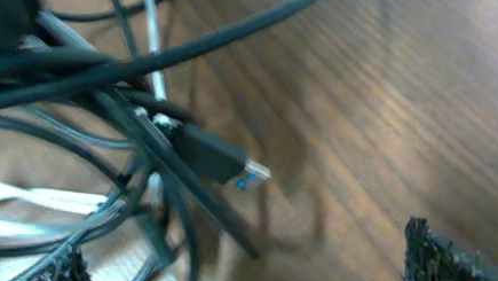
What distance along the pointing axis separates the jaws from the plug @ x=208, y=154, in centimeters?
3.8 centimeters
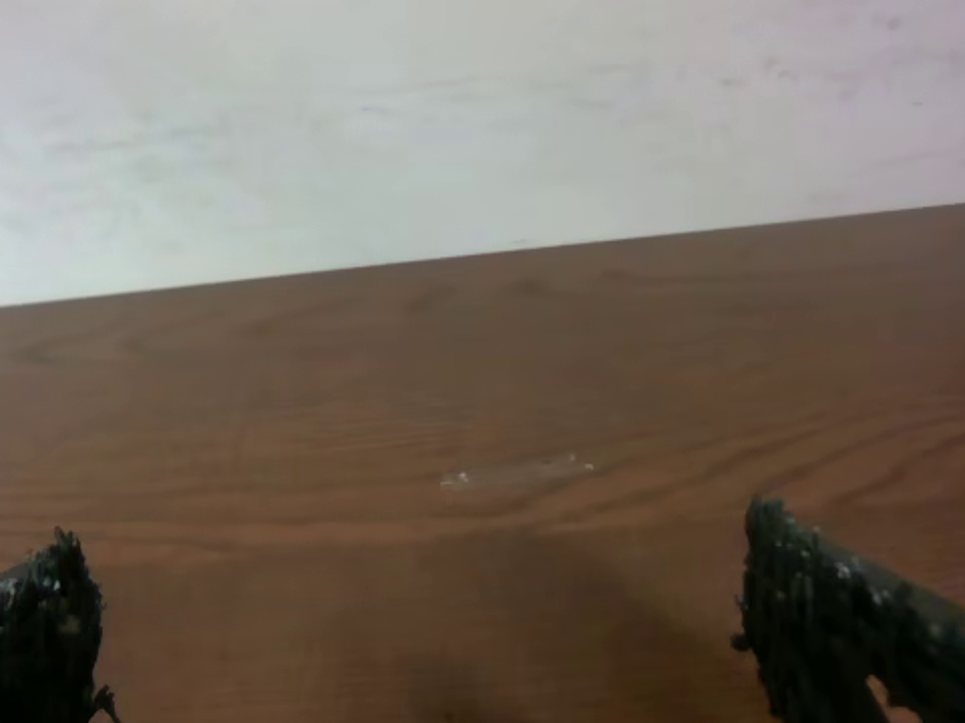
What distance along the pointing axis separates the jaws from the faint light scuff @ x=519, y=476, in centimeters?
22.1 centimeters
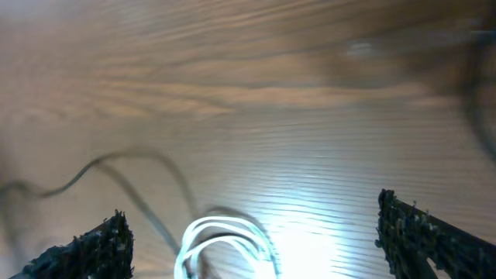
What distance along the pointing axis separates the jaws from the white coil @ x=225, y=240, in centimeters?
11.2 centimeters
